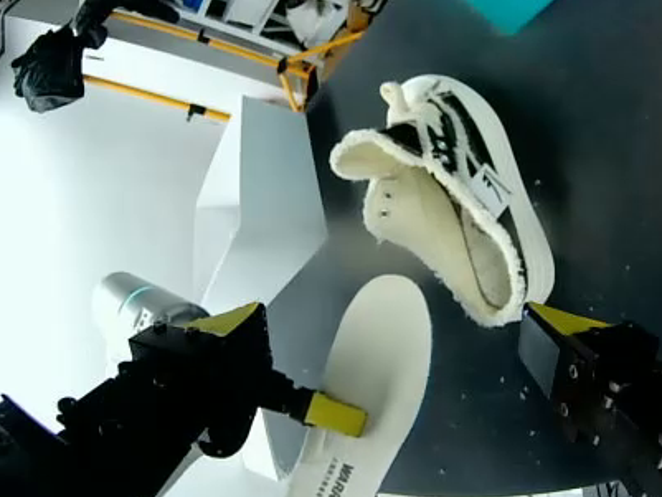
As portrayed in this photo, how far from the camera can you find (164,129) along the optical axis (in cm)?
179.8

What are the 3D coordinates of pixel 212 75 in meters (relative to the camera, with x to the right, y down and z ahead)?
(-0.819, -1.068, 1.977)

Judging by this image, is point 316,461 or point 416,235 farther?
point 416,235

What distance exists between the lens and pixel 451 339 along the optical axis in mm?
316

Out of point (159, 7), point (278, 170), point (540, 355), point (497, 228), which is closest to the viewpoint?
point (540, 355)

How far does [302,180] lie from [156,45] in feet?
6.403

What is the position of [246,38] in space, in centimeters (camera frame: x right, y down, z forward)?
(-64.1, -138.5, 203.9)

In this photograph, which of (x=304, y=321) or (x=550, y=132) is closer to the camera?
(x=550, y=132)

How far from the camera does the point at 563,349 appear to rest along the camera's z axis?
0.069 m

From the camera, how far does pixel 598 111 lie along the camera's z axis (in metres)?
0.195

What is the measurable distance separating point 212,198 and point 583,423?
0.848 metres

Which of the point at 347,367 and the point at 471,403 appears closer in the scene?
the point at 347,367

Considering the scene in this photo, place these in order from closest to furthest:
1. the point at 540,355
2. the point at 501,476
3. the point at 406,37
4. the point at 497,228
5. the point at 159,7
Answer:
the point at 540,355 < the point at 497,228 < the point at 501,476 < the point at 406,37 < the point at 159,7

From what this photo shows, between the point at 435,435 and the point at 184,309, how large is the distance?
11.14 inches

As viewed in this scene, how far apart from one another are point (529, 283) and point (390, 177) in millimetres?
143

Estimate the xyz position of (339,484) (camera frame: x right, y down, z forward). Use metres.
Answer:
(-0.003, 0.169, 0.207)

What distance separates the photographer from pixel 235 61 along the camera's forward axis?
204.4 cm

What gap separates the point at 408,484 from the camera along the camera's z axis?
34.4 cm

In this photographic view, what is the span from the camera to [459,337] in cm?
30.8

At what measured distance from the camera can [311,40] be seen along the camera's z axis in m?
2.182

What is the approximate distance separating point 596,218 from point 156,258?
70.42 inches

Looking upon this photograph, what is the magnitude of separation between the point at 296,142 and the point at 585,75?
1.592 ft

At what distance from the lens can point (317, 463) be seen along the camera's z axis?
22.1 cm
